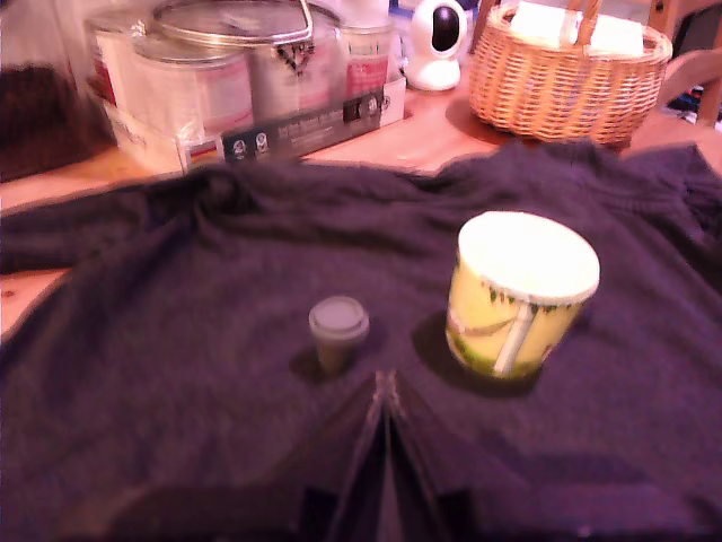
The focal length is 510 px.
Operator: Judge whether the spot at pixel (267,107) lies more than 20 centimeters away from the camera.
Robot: yes
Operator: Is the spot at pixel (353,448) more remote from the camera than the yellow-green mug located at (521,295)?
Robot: no
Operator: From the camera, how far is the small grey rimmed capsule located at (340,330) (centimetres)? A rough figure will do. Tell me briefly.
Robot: Its depth is about 30 centimeters.
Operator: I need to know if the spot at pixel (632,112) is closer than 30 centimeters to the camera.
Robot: no
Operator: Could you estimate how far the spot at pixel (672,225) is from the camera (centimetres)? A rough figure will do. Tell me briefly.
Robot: It's about 41 centimeters away.
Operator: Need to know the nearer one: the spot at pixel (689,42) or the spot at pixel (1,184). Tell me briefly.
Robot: The spot at pixel (1,184), it seems.
